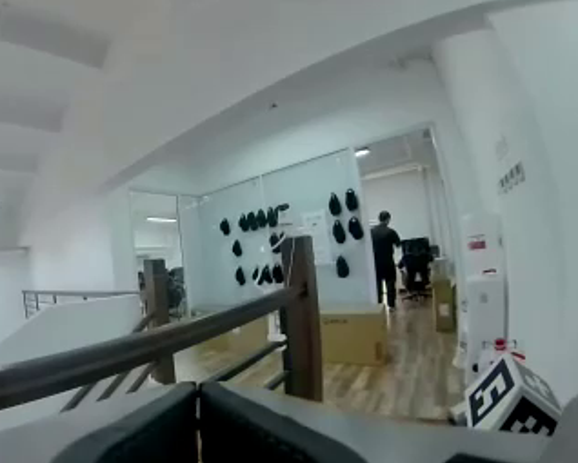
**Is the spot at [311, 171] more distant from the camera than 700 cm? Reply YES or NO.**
NO.

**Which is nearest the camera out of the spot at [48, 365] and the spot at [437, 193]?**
The spot at [48, 365].

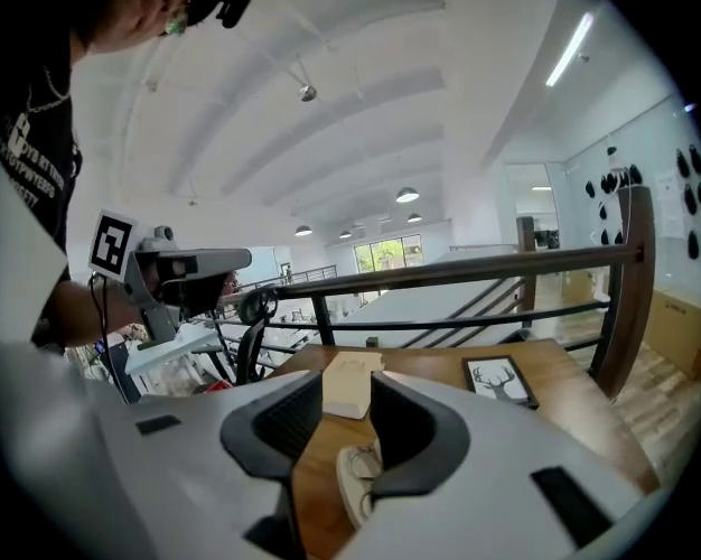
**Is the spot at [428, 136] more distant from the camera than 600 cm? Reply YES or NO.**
NO.

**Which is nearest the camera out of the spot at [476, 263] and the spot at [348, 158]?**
The spot at [476, 263].

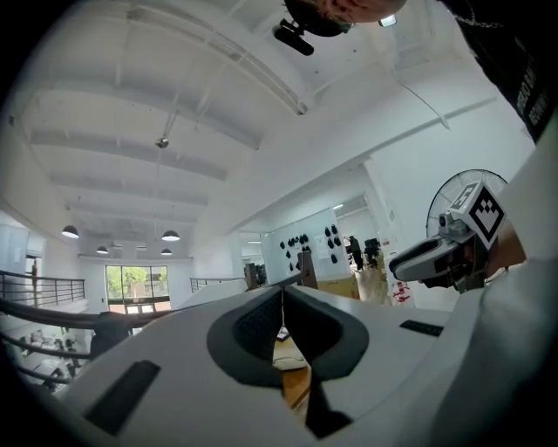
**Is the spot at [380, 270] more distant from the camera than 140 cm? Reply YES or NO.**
YES.

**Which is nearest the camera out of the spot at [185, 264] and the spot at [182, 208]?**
The spot at [182, 208].

